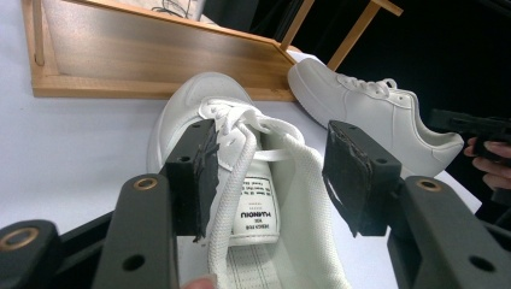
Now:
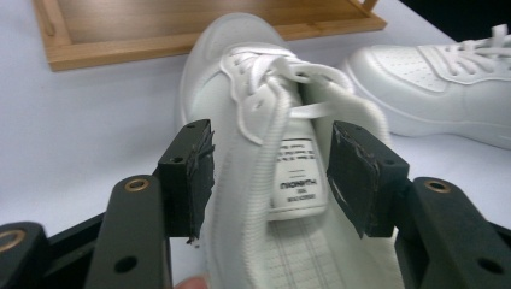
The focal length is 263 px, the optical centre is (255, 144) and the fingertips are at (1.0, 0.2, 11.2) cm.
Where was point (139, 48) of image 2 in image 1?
[122, 88]
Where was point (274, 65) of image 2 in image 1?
[244, 115]
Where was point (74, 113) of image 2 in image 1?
[50, 137]
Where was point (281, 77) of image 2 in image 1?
[249, 126]
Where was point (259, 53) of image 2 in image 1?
[232, 105]
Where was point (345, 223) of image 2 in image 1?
[294, 253]
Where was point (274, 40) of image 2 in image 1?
[243, 97]
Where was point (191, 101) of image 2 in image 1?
[168, 137]
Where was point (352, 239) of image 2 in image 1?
[299, 267]
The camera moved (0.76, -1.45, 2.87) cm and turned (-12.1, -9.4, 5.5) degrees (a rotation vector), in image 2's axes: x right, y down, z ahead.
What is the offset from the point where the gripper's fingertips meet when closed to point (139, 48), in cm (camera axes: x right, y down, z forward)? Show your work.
Match in image 1: (122, 88)
Lens distortion: small
With the camera's turn undone = (122, 88) rotated by (12.1, 9.4, -5.5) degrees = (159, 44)
Disparity in x = 159 - 139 = 20 px
Pixels from centre = 159 - 255 = -96 px
Depth = (focal length × move right - pixels from centre × move ahead) / disparity = (263 × 0.76 - (-96) × 2.87) / 20 = (199.88 - (-275.52)) / 20 = 475.4 / 20 = 23.8 cm
Right of the camera ≈ -10.6 cm
Down from the camera ≈ -8.8 cm
From the fingertips = (right, down, depth) - fingertips = (-10.6, -8.8, 23.8) - (1.0, 0.2, 11.2) = (-11.6, -9.0, 12.6) cm
Between the fingers? no
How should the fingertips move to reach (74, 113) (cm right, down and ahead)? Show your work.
Match in image 1: (50, 137)
Lens distortion: small
With the camera's turn undone = (50, 137) rotated by (12.1, 9.4, -5.5) degrees = (107, 100)
Disparity in x = 107 - 74 = 33 px
Pixels from centre = 107 - 255 = -148 px
Depth = (focal length × move right - pixels from centre × move ahead) / disparity = (263 × 0.76 - (-148) × 2.87) / 33 = (199.88 - (-424.76)) / 33 = 624.64 / 33 = 18.9 cm
Right of the camera ≈ -13.2 cm
Down from the camera ≈ -2.3 cm
From the fingertips = (right, down, depth) - fingertips = (-13.2, -2.3, 18.9) - (1.0, 0.2, 11.2) = (-14.2, -2.5, 7.7) cm
Between the fingers? no
